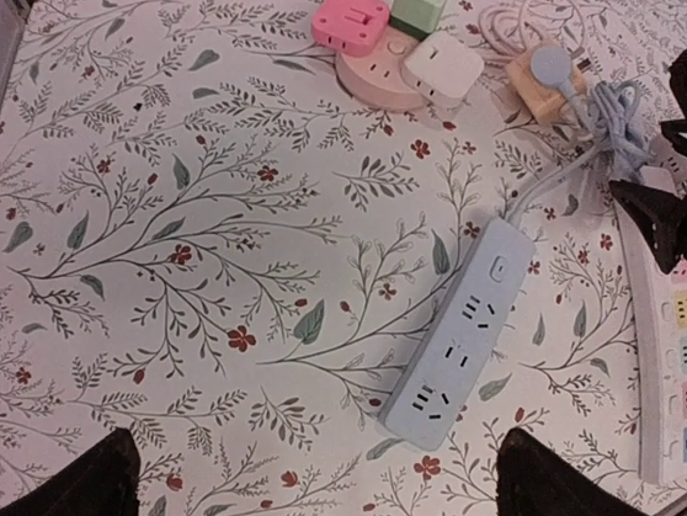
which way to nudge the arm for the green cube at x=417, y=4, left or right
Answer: right
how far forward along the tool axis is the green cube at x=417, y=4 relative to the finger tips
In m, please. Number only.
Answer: 0.296
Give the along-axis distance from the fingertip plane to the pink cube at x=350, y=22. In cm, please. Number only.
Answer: 30.3
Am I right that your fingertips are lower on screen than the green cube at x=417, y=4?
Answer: yes
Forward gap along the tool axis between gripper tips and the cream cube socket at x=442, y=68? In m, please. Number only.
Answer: 0.279
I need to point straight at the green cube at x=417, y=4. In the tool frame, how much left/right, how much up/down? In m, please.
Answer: right 0.082 / up 0.140
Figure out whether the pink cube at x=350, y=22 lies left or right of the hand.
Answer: right
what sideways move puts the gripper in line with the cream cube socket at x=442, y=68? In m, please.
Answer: right 0.100
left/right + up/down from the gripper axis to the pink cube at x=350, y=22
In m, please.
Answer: right 0.026 / up 0.122
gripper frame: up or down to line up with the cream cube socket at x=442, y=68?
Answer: up
